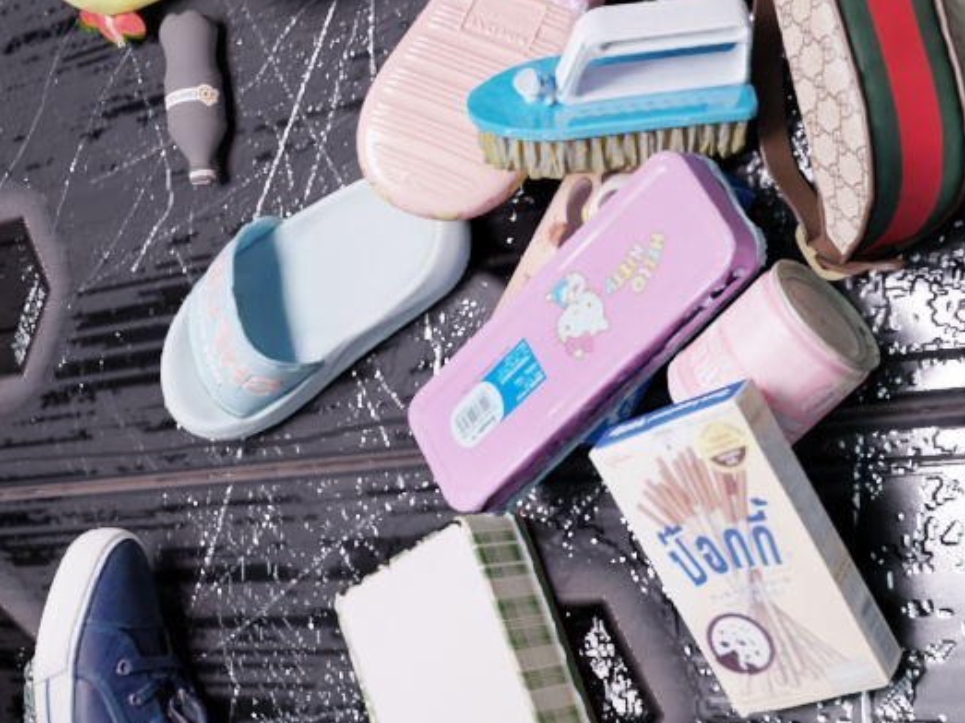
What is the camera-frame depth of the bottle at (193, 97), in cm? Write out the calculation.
Edge pixels: (187, 10), (201, 185)
Real size parallel to the image plane ≈ 11.1 cm
Size in pixels = √((201 - 187)² + (185 - 10)²) = 176 px
Focal length ≈ 1690 px
Depth = focal length · real size / size in pixels = 1690 · 11.1 / 176 = 106.6 cm
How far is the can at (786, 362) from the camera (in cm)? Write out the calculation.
Edge pixels: (674, 402), (812, 271)
Real size parallel to the image plane ≈ 8.7 cm
Size in pixels = √((812 - 674)² + (402 - 271)²) = 190 px
Depth = focal length · real size / size in pixels = 1690 · 8.7 / 190 = 77.4 cm
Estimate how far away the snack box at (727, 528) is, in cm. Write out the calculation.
Edge pixels: (665, 407), (826, 699)
Real size parallel to the image plane ≈ 15.0 cm
Size in pixels = √((826 - 665)² + (699 - 407)²) = 333 px
Depth = focal length · real size / size in pixels = 1690 · 15.0 / 333 = 76.1 cm
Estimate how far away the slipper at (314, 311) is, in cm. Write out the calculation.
Edge pixels: (187, 431), (460, 221)
Real size parallel to the image plane ≈ 19.7 cm
Size in pixels = √((460 - 187)² + (431 - 221)²) = 344 px
Depth = focal length · real size / size in pixels = 1690 · 19.7 / 344 = 96.8 cm
